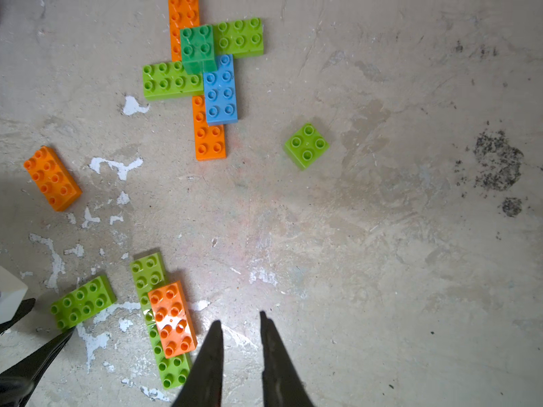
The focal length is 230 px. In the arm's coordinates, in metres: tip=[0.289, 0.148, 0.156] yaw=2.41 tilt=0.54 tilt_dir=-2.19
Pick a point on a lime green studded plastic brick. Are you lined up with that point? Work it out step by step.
Lime green studded plastic brick: pixel (93, 297)
Going straight down, the gripper lands at: (251, 265)
Gap right in the picture: about -0.169 m
Gap up in the picture: about -0.033 m
Picture right, in the arm's axes = (cos(yaw), sin(yaw)) = (cos(2.41), sin(2.41)) = (-0.744, 0.668)
Picture up, in the arm's axes = (-sin(yaw), cos(yaw)) = (-0.668, -0.744)
Move = gap right * picture right + gap up * picture up = -0.169 * (-0.744, 0.668) + (-0.033) * (-0.668, -0.744) = (0.148, -0.088) m
Target = tip + move = (0.289, 0.148) + (0.148, -0.088) = (0.437, 0.060) m
Distance to move = sqrt(0.148^2 + (-0.088)^2) = 0.172 m
Lined up (within 0.02 m)? 0.172 >= 0.02, so no
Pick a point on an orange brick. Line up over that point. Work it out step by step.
Orange brick: pixel (52, 178)
Going straight down, the gripper lands at: (251, 265)
Gap right in the picture: about -0.215 m
Gap up in the picture: about 0.085 m
Picture right, in the arm's axes = (cos(yaw), sin(yaw)) = (cos(2.41), sin(2.41)) = (-0.744, 0.668)
Picture up, in the arm's axes = (-sin(yaw), cos(yaw)) = (-0.668, -0.744)
Move = gap right * picture right + gap up * picture up = -0.215 * (-0.744, 0.668) + 0.085 * (-0.668, -0.744) = (0.103, -0.207) m
Target = tip + move = (0.289, 0.148) + (0.103, -0.207) = (0.392, -0.059) m
Distance to move = sqrt(0.103^2 + (-0.207)^2) = 0.231 m
Lined up to begin with (within 0.02 m)? 0.231 >= 0.02, so no
